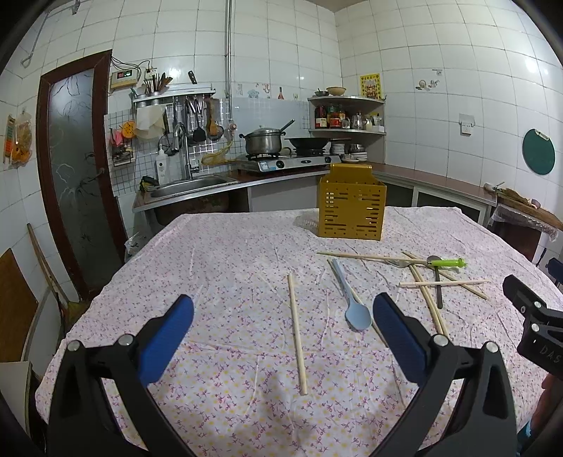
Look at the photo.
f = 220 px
What's the straight distance from the green-handled fork @ column 444, row 261 over to the yellow slotted utensil holder @ column 351, row 207? Answer: 0.24 meters
How far apart are the light blue spoon @ column 352, row 298 and the floral cloth @ column 228, row 266 in real space, point to point? Answer: 0.23 meters
In this picture, how far from the camera is the sink @ column 190, row 184? Answer: 1.23 meters
